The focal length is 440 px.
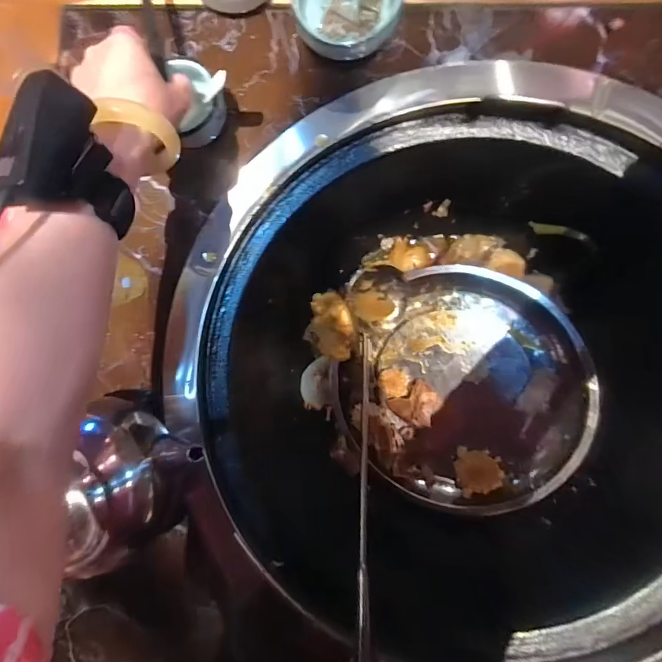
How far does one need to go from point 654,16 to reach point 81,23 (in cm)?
54.9

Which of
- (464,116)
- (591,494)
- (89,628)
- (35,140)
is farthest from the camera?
(591,494)

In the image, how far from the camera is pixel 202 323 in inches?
16.95

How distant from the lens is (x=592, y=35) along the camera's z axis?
399 millimetres

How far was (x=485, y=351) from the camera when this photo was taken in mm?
534

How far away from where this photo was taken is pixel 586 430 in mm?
501

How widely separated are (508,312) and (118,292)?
16.73 inches

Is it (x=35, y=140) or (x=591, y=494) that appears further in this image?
(x=591, y=494)

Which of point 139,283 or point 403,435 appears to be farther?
point 403,435

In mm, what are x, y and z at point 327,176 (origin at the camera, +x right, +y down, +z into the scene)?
(-5, -159, 434)

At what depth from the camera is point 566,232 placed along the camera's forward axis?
501mm

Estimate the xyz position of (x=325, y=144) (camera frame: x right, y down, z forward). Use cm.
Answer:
(-0.7, -18.4, 41.4)

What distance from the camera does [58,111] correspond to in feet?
0.664

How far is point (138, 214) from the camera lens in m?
0.427

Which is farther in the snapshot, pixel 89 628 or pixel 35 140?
pixel 89 628

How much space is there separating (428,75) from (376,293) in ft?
0.769

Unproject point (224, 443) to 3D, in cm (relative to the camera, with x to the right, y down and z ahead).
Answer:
(-11.4, 11.7, 46.5)

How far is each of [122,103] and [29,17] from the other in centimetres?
32.4

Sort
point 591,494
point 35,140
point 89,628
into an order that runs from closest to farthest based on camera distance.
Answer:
point 35,140
point 89,628
point 591,494

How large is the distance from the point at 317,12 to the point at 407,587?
0.583 m

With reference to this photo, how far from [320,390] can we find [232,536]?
19.2 centimetres

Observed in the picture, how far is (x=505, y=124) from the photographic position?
0.419 meters

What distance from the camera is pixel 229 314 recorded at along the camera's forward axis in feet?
1.466
